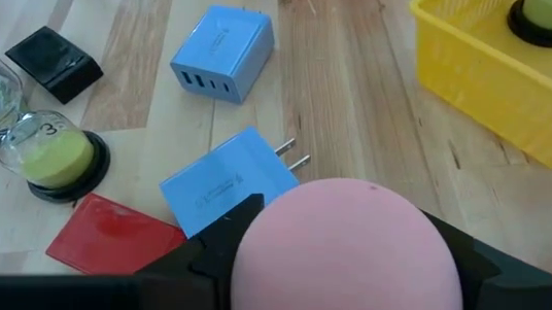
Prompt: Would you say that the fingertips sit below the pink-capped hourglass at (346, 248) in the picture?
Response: no

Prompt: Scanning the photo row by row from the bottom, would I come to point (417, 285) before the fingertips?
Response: yes

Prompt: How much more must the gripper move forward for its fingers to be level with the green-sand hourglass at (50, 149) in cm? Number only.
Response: 6.5

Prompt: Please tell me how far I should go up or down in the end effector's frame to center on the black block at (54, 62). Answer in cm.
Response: up by 3.4

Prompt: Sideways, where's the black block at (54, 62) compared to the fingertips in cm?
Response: left by 17.2

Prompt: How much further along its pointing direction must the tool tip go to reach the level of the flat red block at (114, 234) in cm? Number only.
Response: 3.9

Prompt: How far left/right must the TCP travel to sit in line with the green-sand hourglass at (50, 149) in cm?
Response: left by 13.6

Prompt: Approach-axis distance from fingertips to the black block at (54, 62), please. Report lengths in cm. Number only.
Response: 13.6

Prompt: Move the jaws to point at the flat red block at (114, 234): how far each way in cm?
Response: left by 9.6; down by 3.7

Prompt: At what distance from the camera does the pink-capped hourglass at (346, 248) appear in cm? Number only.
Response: 6.4

